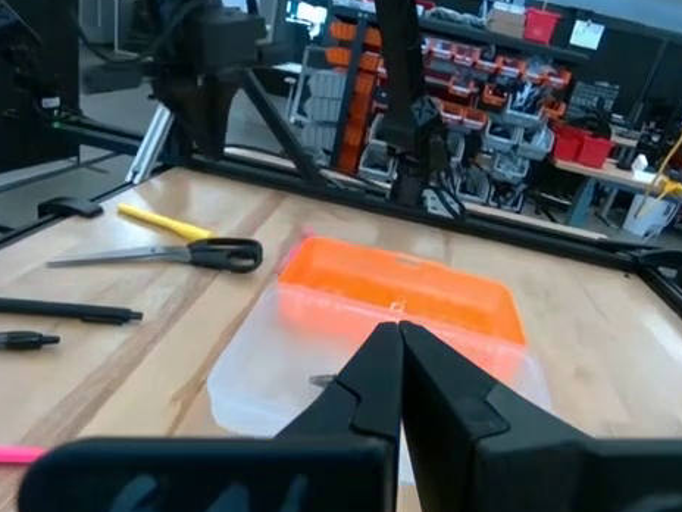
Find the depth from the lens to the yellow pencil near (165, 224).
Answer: 528 mm
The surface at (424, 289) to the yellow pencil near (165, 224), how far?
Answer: 289 mm
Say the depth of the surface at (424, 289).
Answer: 485 mm
